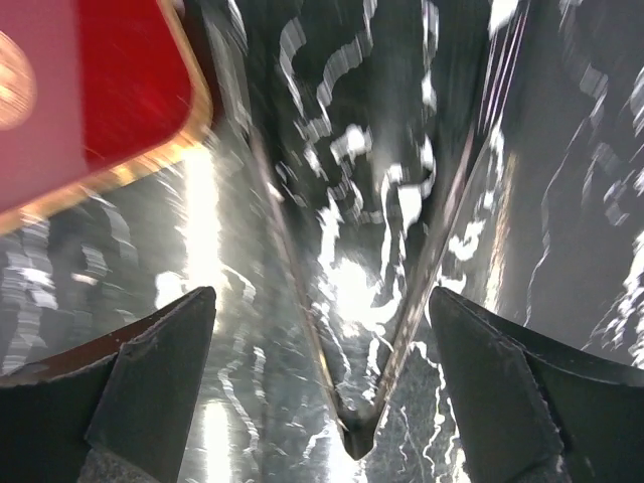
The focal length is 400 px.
**Which one's nearer, point [49, 146] or point [95, 431]?**
Point [95, 431] is closer.

**Say the depth of point [278, 159]. (Unit: cm)**
About 22 centimetres from the camera.

**Compared with point [186, 46], is point [423, 328] farther from the camera?**
Yes.

**How far away from the viewer does point [172, 339] sit? (Unit: cm)**
Looks like 11 centimetres.

**Tell me the distance between the camera and point [366, 419]. (Unit: cm)**
It's 27 centimetres away.

**Measure the straight-line distance from point [186, 46] to point [366, 419]. (Unit: cm)**
It's about 25 centimetres.

